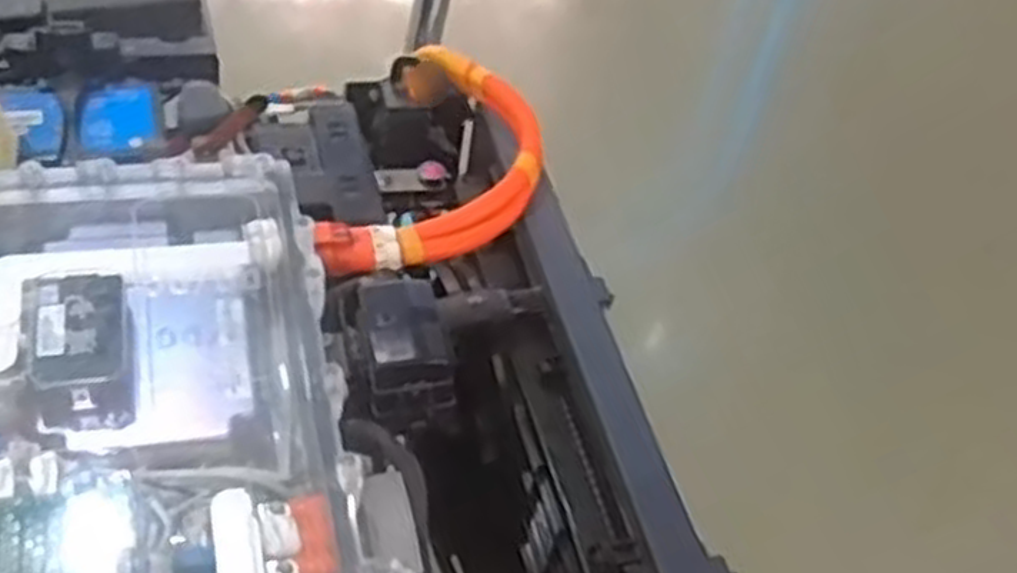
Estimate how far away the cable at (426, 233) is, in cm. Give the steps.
Endpoints: (464, 56), (330, 278)
Real size ≈ 24.6 cm
Size in pixels = √((464 - 330)² + (278 - 56)²) = 259 px
Focal length ≈ 1020 px
Depth = focal length · real size / size in pixels = 1020 · 24.6 / 259 = 96.9 cm
